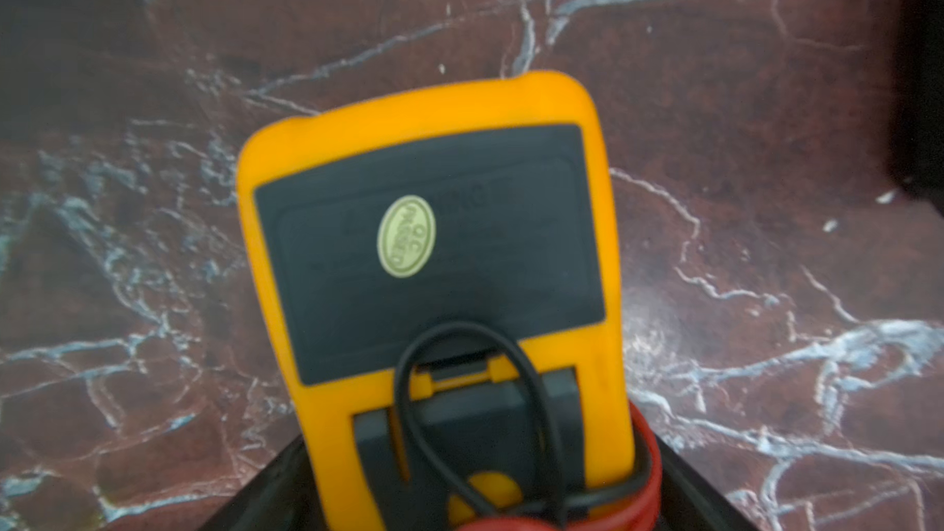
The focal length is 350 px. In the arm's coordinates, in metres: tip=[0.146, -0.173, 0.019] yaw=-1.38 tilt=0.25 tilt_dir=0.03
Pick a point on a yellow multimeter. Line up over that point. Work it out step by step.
Yellow multimeter: at (435, 261)
Where the gripper would land: (472, 410)
Error right in the picture ~ -0.007 m
Error up in the picture ~ 0.054 m
Picture right, in the arm's axes = (cos(yaw), sin(yaw)) = (cos(-1.38), sin(-1.38)) = (0.190, -0.982)
Picture up, in the arm's axes = (-sin(yaw), cos(yaw)) = (0.982, 0.190)
Move = error right * picture right + error up * picture up = -0.007 * (0.190, -0.982) + 0.054 * (0.982, 0.190) = (0.052, 0.017) m
Target = tip + move = (0.146, -0.173) + (0.052, 0.017) = (0.198, -0.156) m
Length of the move = sqrt(0.052**2 + 0.017**2) = 0.055 m
Lined up before moving (within 0.02 m)? 0.055 >= 0.02, so no
